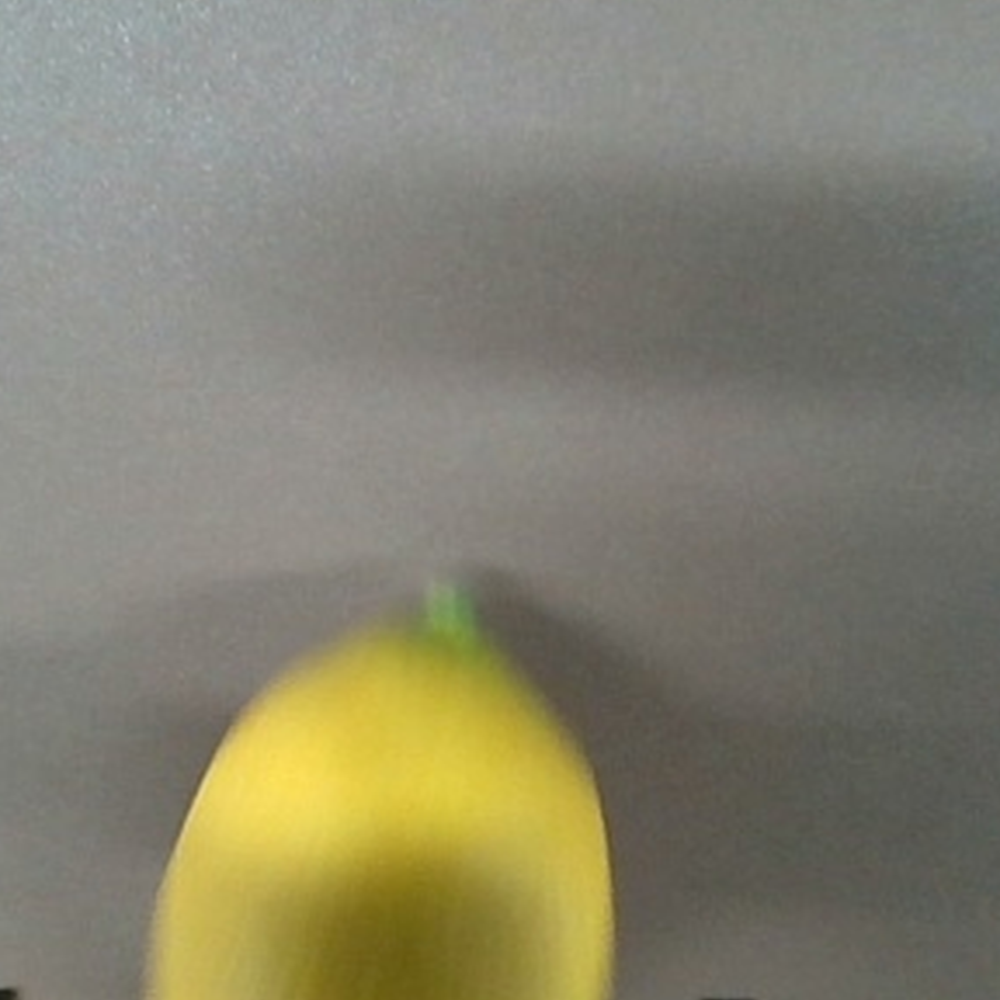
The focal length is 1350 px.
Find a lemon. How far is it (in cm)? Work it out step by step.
Position in the image: (383, 904)
Edge pixels: (153, 931), (610, 961)
Span in pixels = sqrt((610 - 153)^2 + (961 - 931)^2) = 458 px
Physical span: about 6.5 cm
Distance from the camera = focal length * physical span / span in pixels = 1350 * 6.5 / 458 = 19.2 cm
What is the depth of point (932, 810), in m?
0.238
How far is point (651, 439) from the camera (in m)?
0.220
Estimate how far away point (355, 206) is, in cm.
21.1
